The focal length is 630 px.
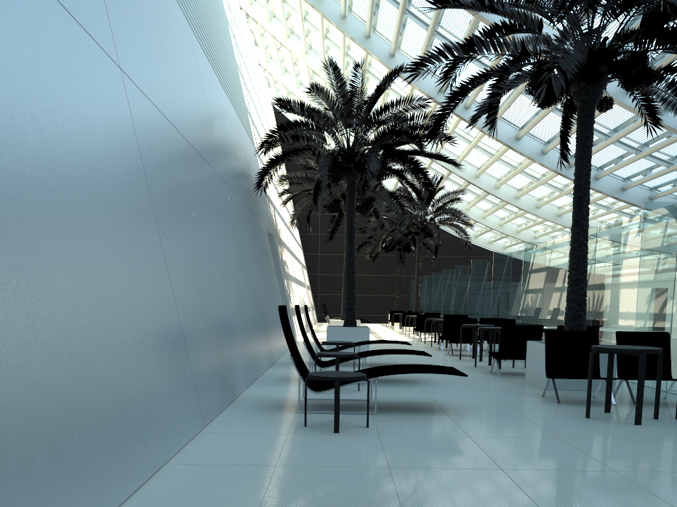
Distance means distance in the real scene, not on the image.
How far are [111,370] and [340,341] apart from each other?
7466 mm

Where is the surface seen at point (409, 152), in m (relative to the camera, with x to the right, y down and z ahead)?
(1.64, -2.28, 15.38)

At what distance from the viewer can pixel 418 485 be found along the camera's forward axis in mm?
3946

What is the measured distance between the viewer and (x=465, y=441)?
531cm

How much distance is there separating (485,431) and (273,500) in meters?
2.86

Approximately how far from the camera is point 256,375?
962 cm

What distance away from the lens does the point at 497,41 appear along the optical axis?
976 centimetres

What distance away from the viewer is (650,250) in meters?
9.01

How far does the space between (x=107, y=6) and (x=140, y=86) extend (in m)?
0.74

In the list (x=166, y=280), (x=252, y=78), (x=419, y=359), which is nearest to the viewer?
(x=166, y=280)

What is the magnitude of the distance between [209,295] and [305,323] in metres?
18.6

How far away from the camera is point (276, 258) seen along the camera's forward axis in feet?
62.8

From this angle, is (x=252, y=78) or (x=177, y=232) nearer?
(x=177, y=232)

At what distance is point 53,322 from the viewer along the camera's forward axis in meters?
3.26

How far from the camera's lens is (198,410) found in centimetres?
566

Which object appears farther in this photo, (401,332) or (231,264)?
(401,332)

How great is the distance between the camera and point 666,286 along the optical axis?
29.4 feet

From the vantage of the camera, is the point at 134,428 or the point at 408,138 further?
the point at 408,138

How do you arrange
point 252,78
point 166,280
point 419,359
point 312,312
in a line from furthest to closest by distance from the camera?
point 312,312 > point 252,78 > point 419,359 > point 166,280

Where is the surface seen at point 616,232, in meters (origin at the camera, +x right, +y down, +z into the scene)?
(4.71, -0.34, 11.06)

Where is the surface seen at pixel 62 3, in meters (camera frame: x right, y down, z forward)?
(-1.93, -1.71, 4.85)

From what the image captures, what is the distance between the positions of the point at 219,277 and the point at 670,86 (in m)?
7.71

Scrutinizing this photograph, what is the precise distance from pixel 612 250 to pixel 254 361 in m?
6.39
